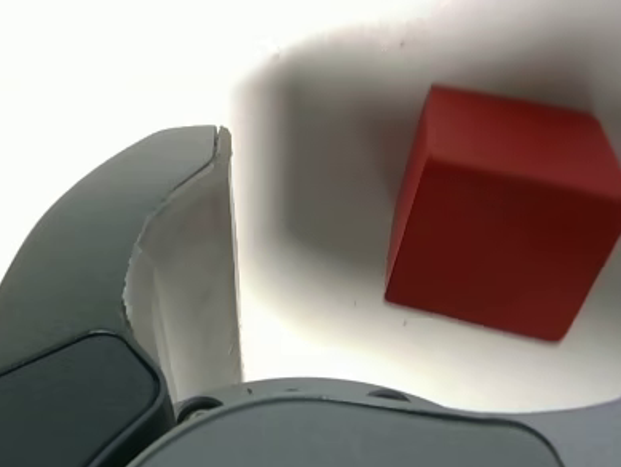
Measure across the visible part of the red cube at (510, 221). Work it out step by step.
Real size: about 5.4 cm
Edge pixels: (484, 325), (541, 104)
Apparent size = sqrt((541 - 484)^2 + (325 - 104)^2) = 228 px
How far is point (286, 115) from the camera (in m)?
0.173
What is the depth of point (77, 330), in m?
0.075
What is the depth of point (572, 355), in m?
0.188
